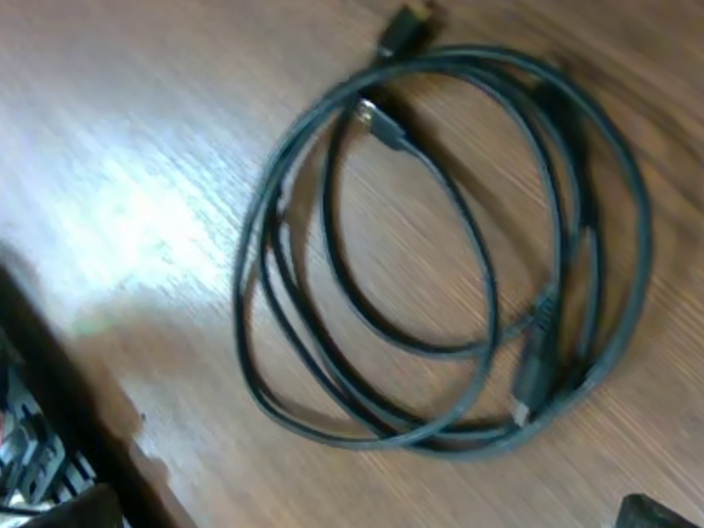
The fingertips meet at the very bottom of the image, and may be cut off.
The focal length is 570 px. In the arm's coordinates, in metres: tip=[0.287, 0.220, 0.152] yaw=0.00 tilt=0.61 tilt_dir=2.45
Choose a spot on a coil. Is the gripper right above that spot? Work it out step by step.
Coil: pixel (248, 298)
Spot straight below the gripper: (551, 381)
Gap right in the image ≈ -0.168 m
Gap up in the image ≈ 0.030 m
Image right, in the arm's axes = (cos(yaw), sin(yaw)) = (cos(0.00), sin(0.00)) = (1.000, 0.000)
Image up, in the arm's axes = (-sin(yaw), cos(yaw)) = (0.000, 1.000)
Move = gap right * image right + gap up * image up = -0.168 * (1.000, 0.000) + 0.030 * (0.000, 1.000) = (-0.168, 0.030) m
Goal = tip + move = (0.287, 0.220) + (-0.168, 0.030) = (0.119, 0.250) m
Length of the move = sqrt((-0.168)^2 + 0.030^2) = 0.171 m
Lined up (within 0.02 m)? 0.171 >= 0.02, so no
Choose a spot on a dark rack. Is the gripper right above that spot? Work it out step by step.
Dark rack: pixel (39, 457)
Spot straight below the gripper: (551, 381)
Gap right in the image ≈ -0.331 m
Gap up in the image ≈ -0.079 m
Image right, in the arm's axes = (cos(yaw), sin(yaw)) = (cos(0.00), sin(0.00)) = (1.000, 0.000)
Image up, in the arm's axes = (-sin(yaw), cos(yaw)) = (0.000, 1.000)
Move = gap right * image right + gap up * image up = -0.331 * (1.000, 0.000) + (-0.079) * (0.000, 1.000) = (-0.331, -0.079) m
Goal = tip + move = (0.287, 0.220) + (-0.331, -0.079) = (-0.044, 0.141) m
Length of the move = sqrt((-0.331)^2 + (-0.079)^2) = 0.340 m
Lined up (within 0.02 m)? 0.340 >= 0.02, so no
